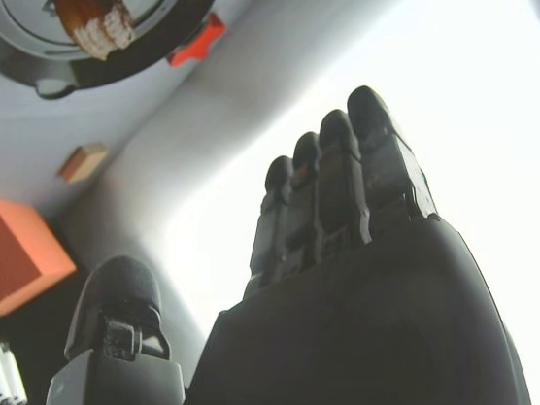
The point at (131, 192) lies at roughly 47.0 cm from the camera.
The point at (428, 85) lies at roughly 31.6 cm from the camera.
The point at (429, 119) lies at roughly 32.8 cm from the camera.
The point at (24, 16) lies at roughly 19.0 cm from the camera.
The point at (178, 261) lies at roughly 49.4 cm from the camera.
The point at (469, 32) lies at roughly 28.8 cm from the camera.
